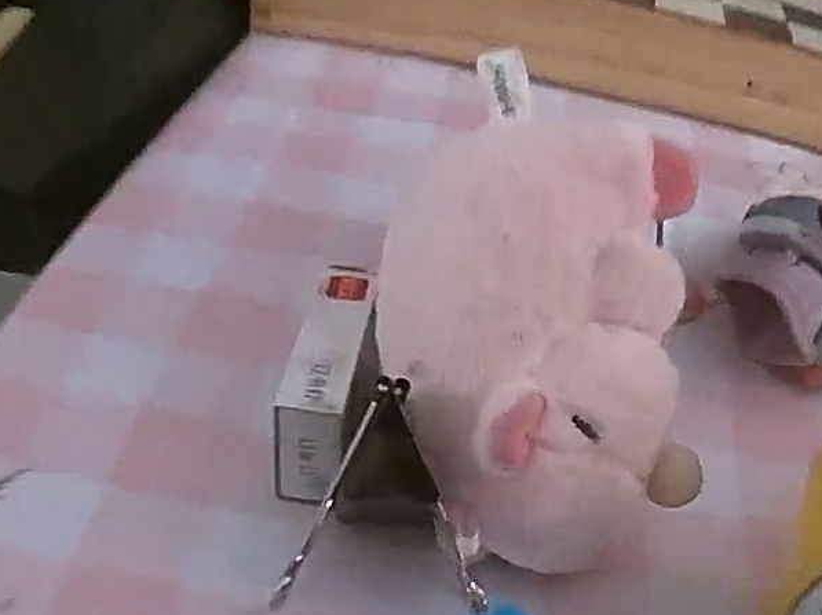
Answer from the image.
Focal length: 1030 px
[request] If you covered the half of the photo that doesn't show the part of the chessboard at (x=620, y=11), which half would stay visible, left or right? Format: JSON
[reply] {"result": "right"}
[request] If the camera wanted to lean toward the chessboard at (x=620, y=11), which way would it lean, left or right? Format: JSON
[reply] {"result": "right"}
